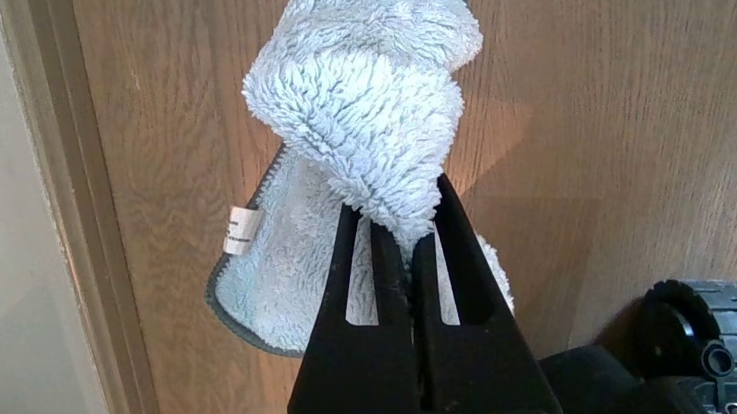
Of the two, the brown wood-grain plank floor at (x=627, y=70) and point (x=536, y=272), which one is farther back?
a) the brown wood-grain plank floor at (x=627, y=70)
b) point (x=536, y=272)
b
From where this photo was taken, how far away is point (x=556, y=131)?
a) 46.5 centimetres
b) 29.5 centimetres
a
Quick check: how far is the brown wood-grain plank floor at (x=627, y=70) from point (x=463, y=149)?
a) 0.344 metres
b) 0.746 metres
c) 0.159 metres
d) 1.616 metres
c
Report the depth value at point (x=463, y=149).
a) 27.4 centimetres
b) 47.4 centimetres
b
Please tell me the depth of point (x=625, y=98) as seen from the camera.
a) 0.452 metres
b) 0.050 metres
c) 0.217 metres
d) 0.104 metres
a
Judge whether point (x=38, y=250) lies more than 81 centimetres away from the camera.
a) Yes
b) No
b
